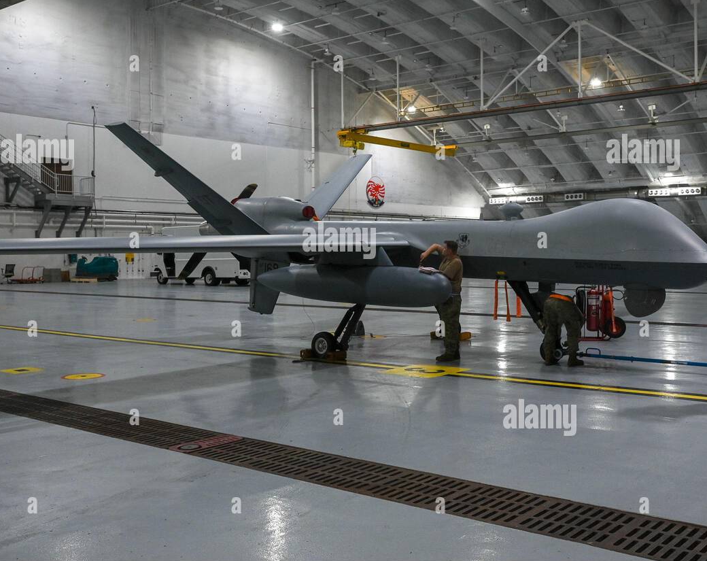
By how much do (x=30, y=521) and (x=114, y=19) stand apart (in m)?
32.4

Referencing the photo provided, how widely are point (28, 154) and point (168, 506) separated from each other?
2987 cm

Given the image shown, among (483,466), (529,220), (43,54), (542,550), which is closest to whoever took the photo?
(542,550)

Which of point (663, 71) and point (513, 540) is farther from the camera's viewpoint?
point (663, 71)

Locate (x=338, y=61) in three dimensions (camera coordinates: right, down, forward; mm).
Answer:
(-816, -12163, 37571)

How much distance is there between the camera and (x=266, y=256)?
1181cm

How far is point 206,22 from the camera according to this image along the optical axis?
34850 mm

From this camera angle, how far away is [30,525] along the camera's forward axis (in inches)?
163

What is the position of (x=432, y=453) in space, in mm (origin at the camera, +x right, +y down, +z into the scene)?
(661, 1456, 5763)

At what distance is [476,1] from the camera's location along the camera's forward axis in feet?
91.0

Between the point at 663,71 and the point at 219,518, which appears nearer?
the point at 219,518

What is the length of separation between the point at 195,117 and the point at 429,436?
31.4 metres

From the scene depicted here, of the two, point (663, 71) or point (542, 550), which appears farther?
point (663, 71)

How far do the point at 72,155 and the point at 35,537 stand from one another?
30.7 metres

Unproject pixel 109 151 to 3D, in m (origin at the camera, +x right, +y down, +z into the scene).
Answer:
(-11.82, -6.22, 32.53)

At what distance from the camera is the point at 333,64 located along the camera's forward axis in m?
39.7

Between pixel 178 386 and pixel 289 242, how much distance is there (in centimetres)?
249

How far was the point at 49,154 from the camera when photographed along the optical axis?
30.6m

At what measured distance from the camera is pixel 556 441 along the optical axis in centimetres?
610

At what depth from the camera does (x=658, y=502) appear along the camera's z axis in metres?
4.57

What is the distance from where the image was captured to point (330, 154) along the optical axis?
41361 mm

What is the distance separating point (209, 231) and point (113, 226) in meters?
12.7

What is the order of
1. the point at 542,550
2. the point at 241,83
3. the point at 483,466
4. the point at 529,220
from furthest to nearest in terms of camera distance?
the point at 241,83, the point at 529,220, the point at 483,466, the point at 542,550
